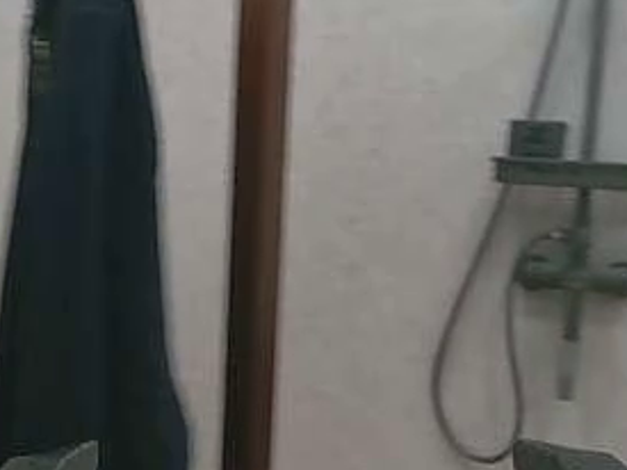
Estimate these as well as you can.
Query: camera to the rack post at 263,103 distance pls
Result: Estimated at 77.3 cm.
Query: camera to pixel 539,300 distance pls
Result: Estimated at 151.8 cm.
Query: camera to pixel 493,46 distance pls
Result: Estimated at 152.3 cm.
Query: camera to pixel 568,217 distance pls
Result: Estimated at 149.5 cm.
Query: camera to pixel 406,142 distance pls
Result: Estimated at 157.2 cm.
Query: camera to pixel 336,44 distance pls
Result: Estimated at 160.0 cm.
